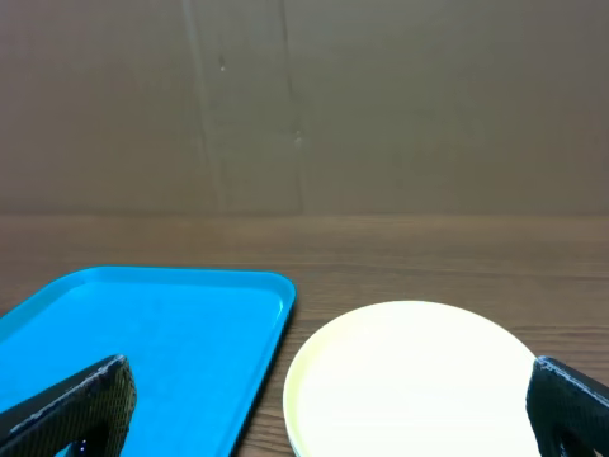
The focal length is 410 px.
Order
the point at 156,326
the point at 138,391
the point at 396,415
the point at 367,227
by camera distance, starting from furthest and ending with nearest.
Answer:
the point at 367,227 > the point at 156,326 > the point at 138,391 > the point at 396,415

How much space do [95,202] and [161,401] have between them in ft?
1.691

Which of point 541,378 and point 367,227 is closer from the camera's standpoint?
point 541,378

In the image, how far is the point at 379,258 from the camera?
0.506m

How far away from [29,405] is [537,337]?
382mm

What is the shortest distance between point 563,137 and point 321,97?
0.329 m

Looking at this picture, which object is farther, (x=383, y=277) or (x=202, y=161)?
(x=202, y=161)

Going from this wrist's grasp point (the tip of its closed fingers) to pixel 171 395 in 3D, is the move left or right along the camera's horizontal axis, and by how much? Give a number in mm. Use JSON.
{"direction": "left", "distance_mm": 112}

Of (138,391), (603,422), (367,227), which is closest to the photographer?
(603,422)

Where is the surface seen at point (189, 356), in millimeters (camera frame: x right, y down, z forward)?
(-104, 116, 381)

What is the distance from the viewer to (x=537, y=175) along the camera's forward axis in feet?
1.800

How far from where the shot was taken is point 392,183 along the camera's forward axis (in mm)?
602

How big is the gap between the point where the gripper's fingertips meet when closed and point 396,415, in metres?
0.225

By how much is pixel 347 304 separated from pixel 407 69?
320 millimetres

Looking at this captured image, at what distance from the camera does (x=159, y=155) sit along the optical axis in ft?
2.211

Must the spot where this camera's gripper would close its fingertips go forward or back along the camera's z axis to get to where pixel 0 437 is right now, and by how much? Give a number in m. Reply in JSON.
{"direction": "back", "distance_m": 0.033}

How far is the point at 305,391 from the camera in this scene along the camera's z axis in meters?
0.306

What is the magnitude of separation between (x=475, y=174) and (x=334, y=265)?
248mm

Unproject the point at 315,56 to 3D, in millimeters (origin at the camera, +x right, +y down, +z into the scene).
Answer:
(15, -232, 554)

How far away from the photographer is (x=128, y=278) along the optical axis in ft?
1.688

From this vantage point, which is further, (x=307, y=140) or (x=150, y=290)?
(x=307, y=140)

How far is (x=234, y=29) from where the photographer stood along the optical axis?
56.4 centimetres

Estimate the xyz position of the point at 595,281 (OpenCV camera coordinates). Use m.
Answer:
(0.306, 0.055, 0.412)

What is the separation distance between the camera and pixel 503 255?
0.480m

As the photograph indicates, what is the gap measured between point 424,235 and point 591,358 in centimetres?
25.9

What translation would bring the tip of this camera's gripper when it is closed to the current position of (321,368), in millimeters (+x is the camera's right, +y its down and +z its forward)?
(9, 76, 231)

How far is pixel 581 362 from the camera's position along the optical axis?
320 mm
